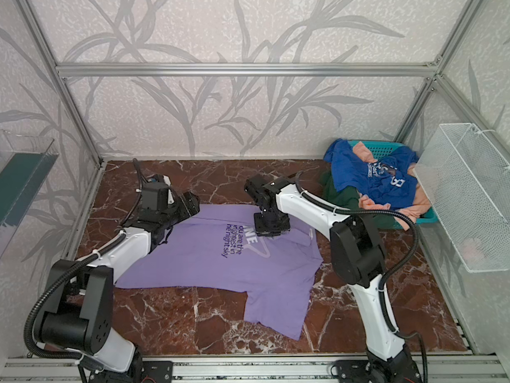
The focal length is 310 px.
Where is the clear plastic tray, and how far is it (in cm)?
(16, 166), 78.3 cm
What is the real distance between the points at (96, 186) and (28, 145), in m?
0.33
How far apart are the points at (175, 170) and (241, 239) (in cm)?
40.5
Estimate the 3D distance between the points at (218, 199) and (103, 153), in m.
0.53
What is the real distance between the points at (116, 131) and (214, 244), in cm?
58.7
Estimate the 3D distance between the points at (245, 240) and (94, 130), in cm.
70.7
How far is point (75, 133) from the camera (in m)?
1.14
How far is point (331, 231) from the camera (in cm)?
57.8
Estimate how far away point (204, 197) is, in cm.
112.3
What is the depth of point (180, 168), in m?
1.21
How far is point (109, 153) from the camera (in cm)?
126.2
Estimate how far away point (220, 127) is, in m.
1.18
